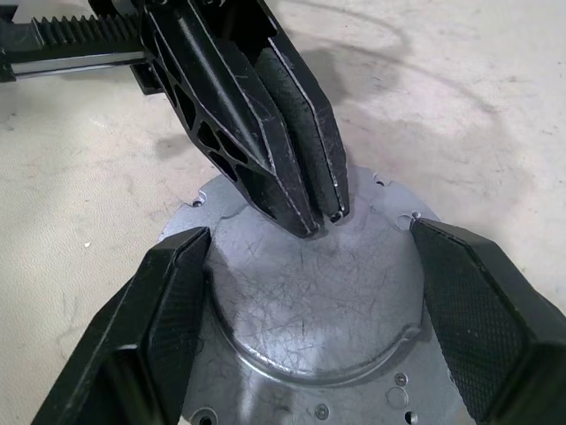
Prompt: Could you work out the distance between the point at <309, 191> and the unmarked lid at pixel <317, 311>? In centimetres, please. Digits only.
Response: 3.4

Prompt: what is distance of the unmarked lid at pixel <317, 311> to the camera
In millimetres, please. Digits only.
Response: 89

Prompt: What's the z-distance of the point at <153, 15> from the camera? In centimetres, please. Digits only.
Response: 9.2

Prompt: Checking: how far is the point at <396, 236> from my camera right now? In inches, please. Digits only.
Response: 4.0

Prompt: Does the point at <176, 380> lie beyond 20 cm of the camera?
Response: No.

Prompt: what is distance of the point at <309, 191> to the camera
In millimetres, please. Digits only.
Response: 103

